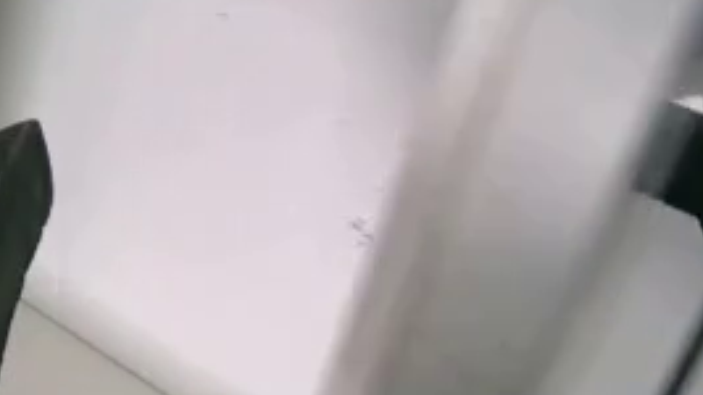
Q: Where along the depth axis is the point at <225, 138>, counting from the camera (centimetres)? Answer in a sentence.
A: The camera is 32.6 cm from the point at <225, 138>.
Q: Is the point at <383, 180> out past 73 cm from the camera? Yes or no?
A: No
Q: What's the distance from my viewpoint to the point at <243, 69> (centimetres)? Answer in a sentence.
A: I'd say 31.7 cm.
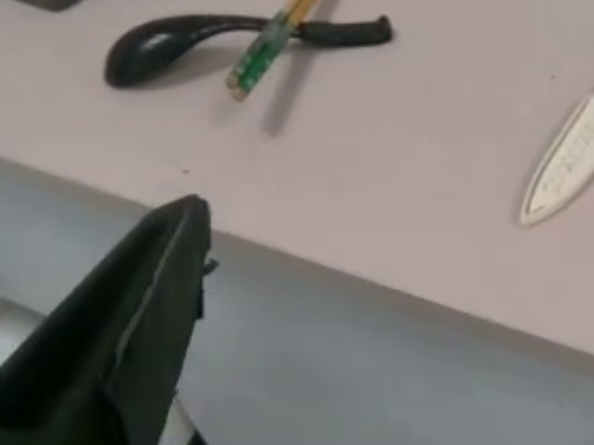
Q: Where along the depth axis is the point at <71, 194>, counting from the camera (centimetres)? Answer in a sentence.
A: The camera is 38.2 cm from the point at <71, 194>.
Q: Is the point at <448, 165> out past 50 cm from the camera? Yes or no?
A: No
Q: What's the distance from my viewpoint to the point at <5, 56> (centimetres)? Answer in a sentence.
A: I'd say 44.7 cm.
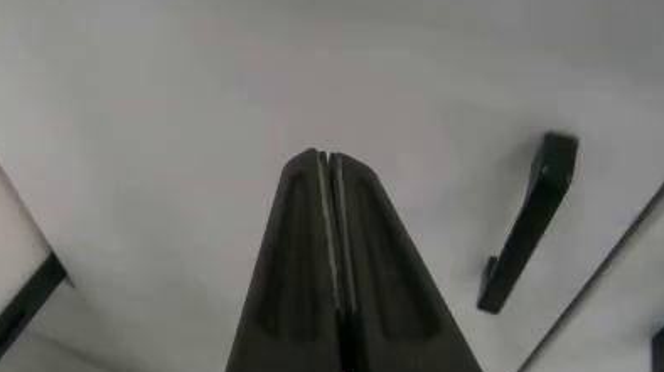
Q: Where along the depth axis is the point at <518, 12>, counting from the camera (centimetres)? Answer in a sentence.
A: The camera is 17.1 cm from the point at <518, 12>.
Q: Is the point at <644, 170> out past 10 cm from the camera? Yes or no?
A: Yes
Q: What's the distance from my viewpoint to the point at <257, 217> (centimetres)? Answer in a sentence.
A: I'd say 31.6 cm.
